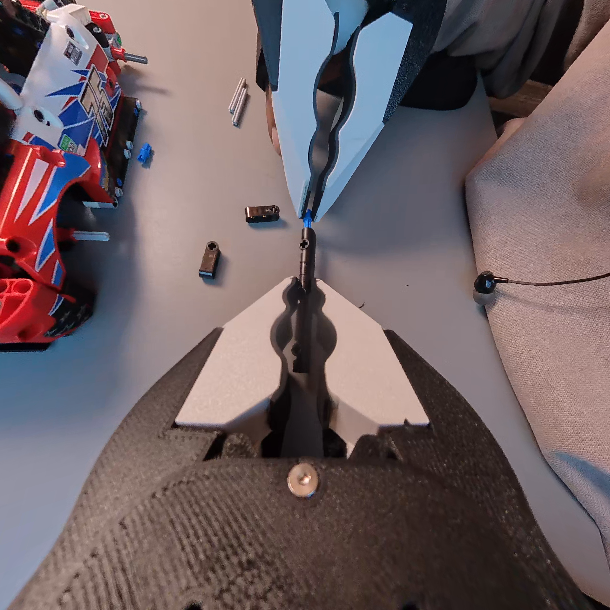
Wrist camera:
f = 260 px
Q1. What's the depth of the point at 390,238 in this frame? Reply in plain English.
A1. Seen from the camera, the point at 390,238 lies at a depth of 0.19 meters.

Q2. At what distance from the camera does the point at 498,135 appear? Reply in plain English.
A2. In this image, the depth of the point at 498,135 is roughly 0.25 meters.

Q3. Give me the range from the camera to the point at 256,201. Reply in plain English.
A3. In camera coordinates, the point at 256,201 has a depth of 0.18 meters.

